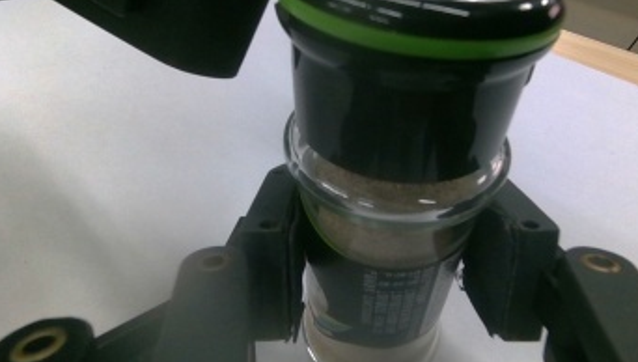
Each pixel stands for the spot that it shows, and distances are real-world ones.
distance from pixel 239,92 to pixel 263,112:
2.6 centimetres
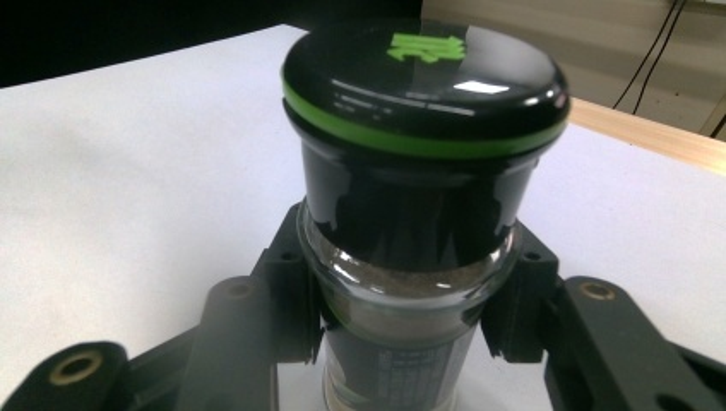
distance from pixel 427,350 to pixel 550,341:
2.4 centimetres
